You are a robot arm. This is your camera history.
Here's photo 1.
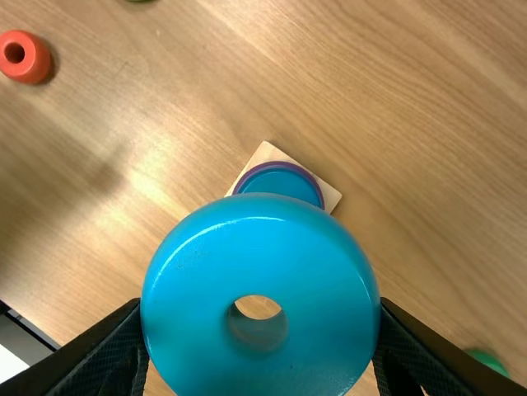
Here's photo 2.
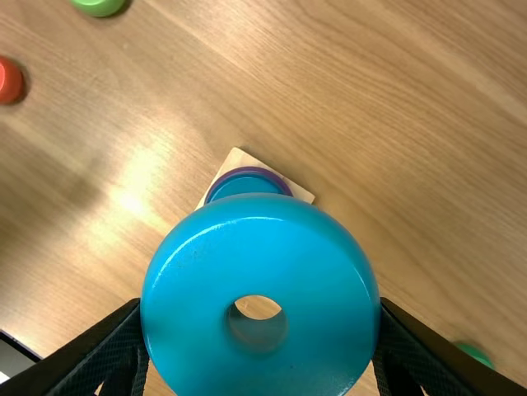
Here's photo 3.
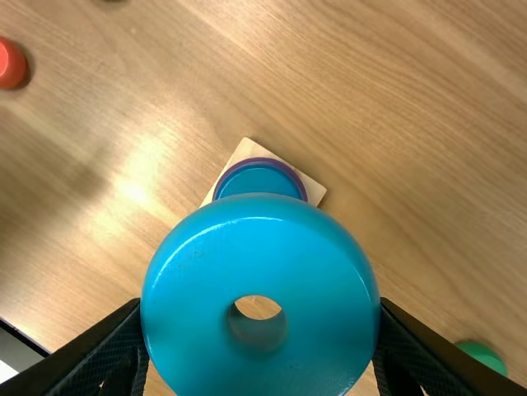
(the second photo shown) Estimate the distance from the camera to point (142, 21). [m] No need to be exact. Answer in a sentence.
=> From the look of it, point (142, 21) is 0.29 m from the camera.
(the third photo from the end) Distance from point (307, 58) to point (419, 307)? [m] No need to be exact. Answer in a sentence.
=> Measured in 3D, the distance from point (419, 307) to point (307, 58) is 0.26 m.
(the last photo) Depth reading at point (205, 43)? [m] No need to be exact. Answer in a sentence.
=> The distance from the camera to point (205, 43) is 0.28 m.
